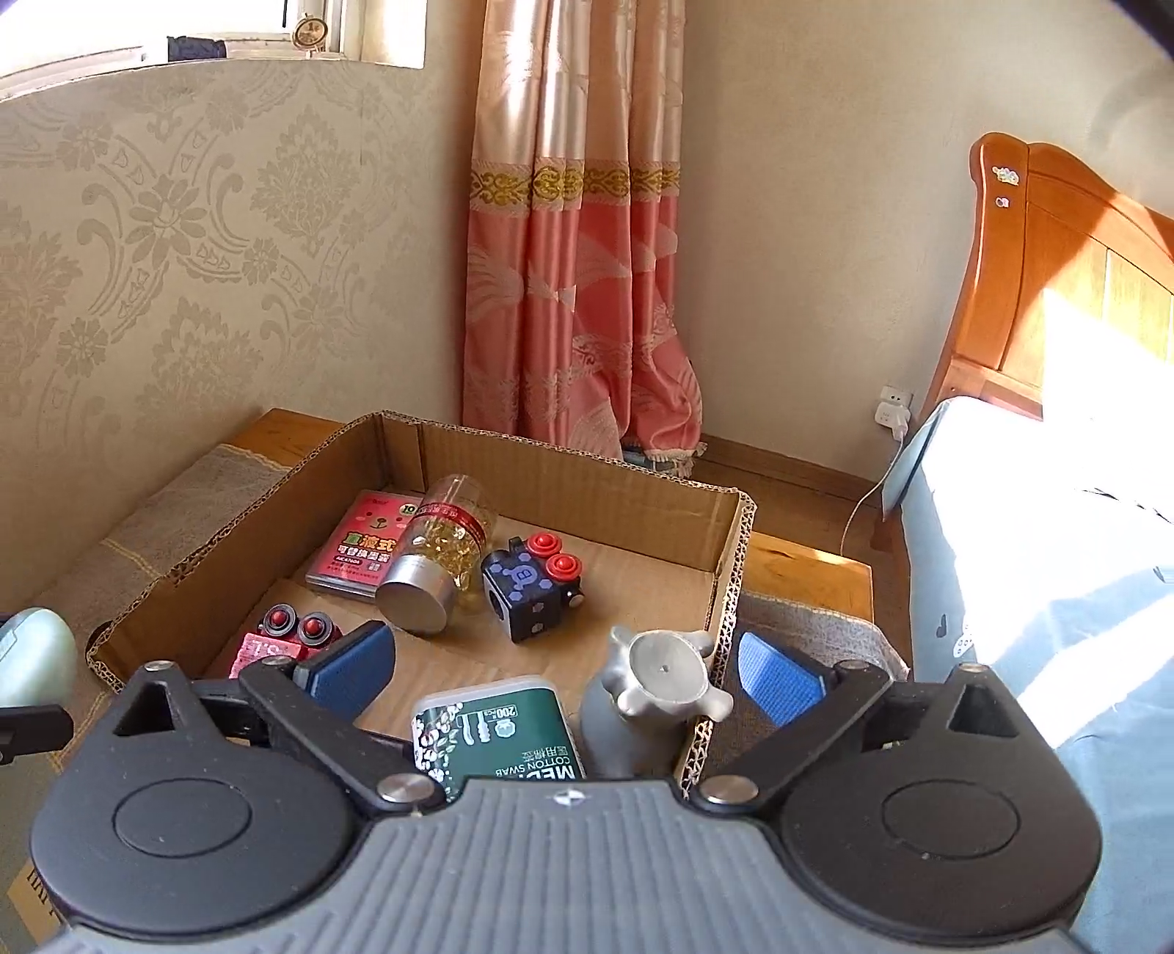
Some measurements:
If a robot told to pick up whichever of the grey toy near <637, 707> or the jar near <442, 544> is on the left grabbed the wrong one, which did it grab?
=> The grey toy
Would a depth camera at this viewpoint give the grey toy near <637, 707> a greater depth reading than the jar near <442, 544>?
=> No
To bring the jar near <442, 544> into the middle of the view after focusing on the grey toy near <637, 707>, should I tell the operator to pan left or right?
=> Left
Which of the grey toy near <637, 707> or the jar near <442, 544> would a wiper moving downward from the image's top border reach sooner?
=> The jar
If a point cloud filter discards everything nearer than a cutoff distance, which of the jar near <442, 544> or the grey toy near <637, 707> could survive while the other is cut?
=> The jar
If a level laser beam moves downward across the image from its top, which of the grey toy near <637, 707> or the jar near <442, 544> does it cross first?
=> The jar
